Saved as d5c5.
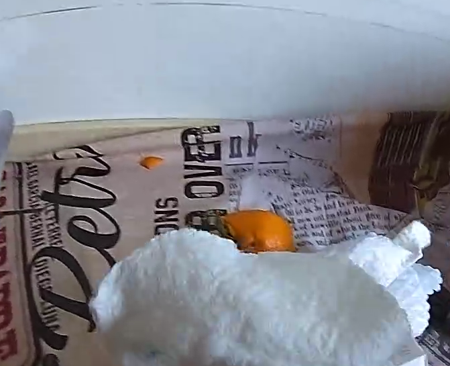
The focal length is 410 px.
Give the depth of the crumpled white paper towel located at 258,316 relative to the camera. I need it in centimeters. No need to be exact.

9

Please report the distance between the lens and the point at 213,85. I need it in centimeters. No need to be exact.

42

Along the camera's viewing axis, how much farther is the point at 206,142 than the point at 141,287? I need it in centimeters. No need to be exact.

32

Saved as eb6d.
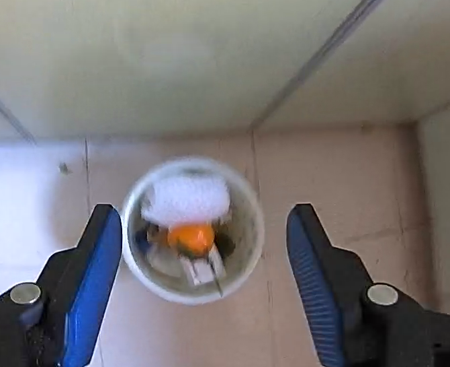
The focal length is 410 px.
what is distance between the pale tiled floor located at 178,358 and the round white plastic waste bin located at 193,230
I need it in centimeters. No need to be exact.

24

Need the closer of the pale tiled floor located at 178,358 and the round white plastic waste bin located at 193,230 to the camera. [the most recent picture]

round white plastic waste bin

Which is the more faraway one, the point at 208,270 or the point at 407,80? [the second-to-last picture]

point at 407,80

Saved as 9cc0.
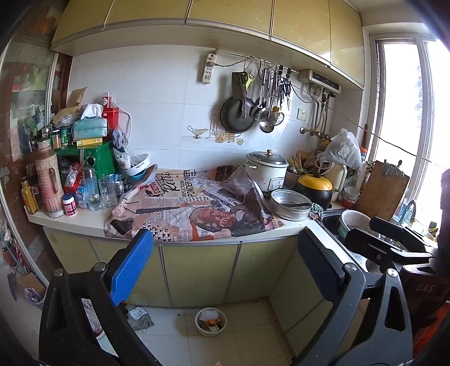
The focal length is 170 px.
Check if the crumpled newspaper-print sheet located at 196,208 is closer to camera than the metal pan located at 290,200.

Yes

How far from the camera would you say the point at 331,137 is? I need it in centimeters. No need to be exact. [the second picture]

72

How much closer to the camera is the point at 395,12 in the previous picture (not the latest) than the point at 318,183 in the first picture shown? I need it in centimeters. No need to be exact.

10

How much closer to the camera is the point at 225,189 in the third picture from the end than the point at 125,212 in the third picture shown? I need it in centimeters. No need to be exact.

23

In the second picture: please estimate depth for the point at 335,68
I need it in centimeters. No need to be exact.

45

